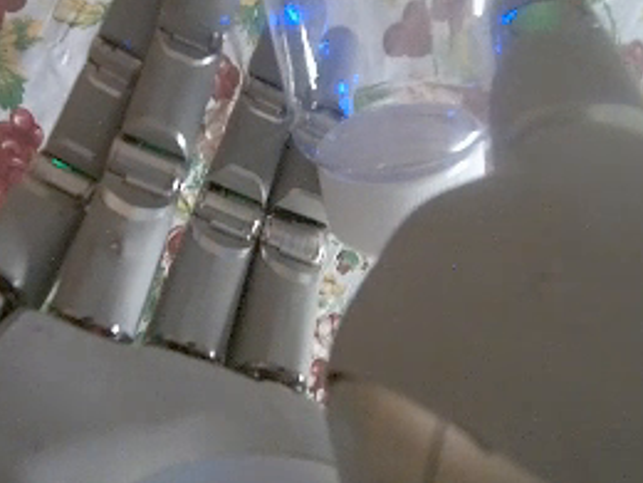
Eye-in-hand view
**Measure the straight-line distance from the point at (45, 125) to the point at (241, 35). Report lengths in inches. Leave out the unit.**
7.0

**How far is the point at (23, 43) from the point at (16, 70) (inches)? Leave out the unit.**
0.8

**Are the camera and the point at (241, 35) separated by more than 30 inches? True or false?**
False.

